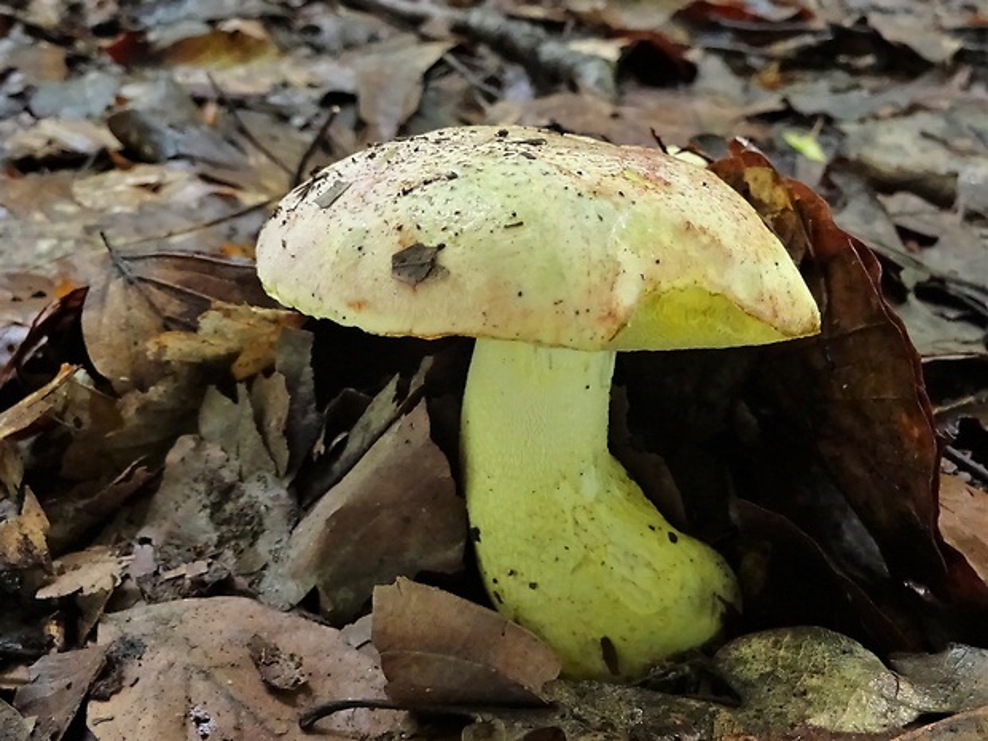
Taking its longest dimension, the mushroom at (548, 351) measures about 7.9 cm.
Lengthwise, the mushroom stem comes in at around 5.6 cm.
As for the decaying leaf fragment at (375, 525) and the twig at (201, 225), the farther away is the twig.
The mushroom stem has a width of 2.7 cm.
